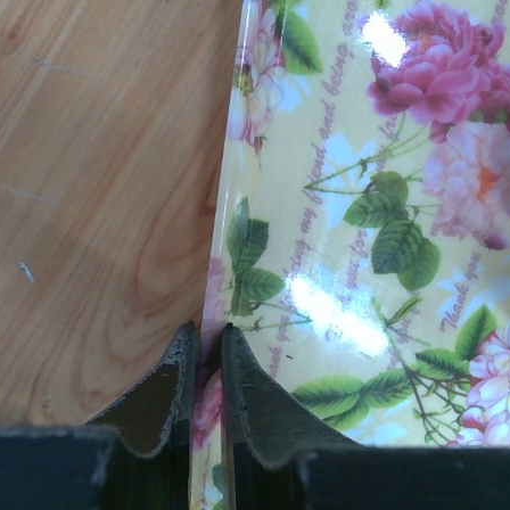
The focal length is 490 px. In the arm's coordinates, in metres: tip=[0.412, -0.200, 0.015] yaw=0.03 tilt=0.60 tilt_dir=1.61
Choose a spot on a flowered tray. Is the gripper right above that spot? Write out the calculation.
Flowered tray: pixel (402, 304)
Where the gripper would land: (210, 332)
Error right in the picture ≈ 0.057 m
Error up in the picture ≈ 0.010 m
Picture right, in the arm's axes = (cos(yaw), sin(yaw)) = (cos(0.03), sin(0.03)) = (1.000, 0.030)
Picture up, in the arm's axes = (-sin(yaw), cos(yaw)) = (-0.030, 1.000)
Move = error right × picture right + error up × picture up = 0.057 × (1.000, 0.030) + 0.010 × (-0.030, 1.000) = (0.057, 0.012) m
Goal = tip + move = (0.412, -0.200) + (0.057, 0.012) = (0.469, -0.188) m
Distance to move = √(0.057² + 0.012²) = 0.058 m
Lined up (within 0.02 m)? 0.058 ≥ 0.02, so no
